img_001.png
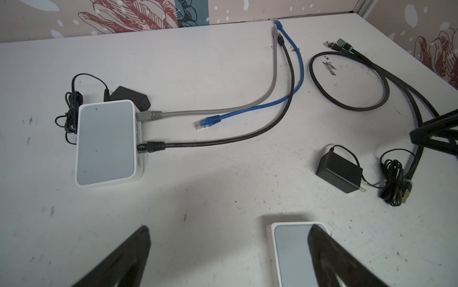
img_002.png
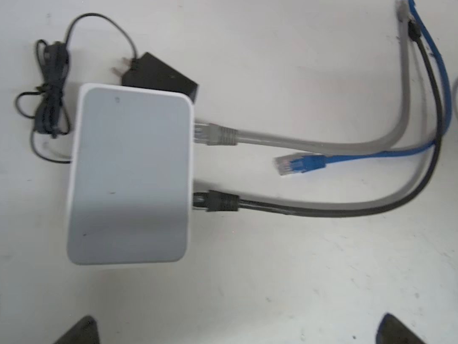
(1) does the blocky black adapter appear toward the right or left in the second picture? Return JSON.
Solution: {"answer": "left"}
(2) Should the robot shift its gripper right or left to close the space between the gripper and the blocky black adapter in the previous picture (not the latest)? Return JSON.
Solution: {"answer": "right"}
